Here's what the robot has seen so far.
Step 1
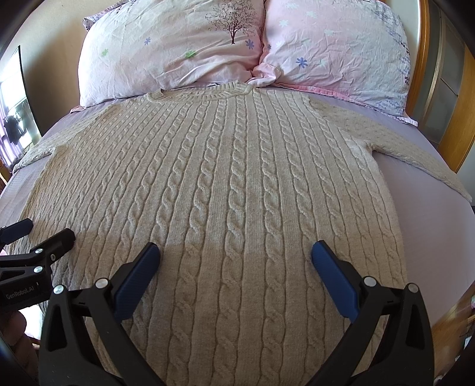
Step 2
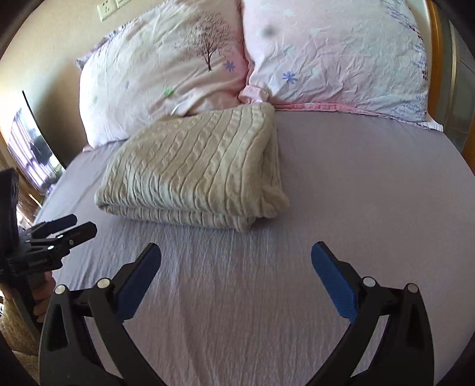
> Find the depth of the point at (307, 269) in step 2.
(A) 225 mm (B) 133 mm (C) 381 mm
(B)
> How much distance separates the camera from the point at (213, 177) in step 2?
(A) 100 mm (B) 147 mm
(B)
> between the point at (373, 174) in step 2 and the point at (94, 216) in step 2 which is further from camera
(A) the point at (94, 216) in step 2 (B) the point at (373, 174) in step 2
(A)
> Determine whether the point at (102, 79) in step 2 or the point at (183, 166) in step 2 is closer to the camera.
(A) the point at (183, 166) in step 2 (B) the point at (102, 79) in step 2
(A)
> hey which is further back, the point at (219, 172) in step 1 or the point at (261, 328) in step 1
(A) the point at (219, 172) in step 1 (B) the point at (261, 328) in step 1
(A)
